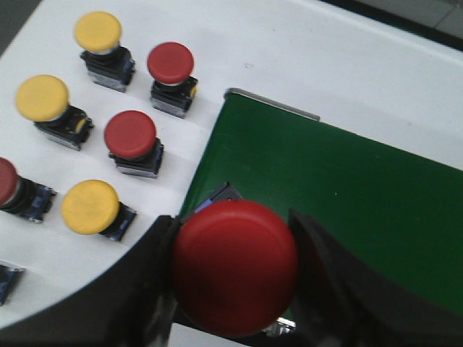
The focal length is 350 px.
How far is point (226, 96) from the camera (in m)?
0.295
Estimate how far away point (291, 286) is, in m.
0.105
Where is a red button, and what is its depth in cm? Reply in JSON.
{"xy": [171, 63], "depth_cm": 28.4}
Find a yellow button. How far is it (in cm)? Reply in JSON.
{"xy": [90, 204], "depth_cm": 24.6}
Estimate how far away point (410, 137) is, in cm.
36.7
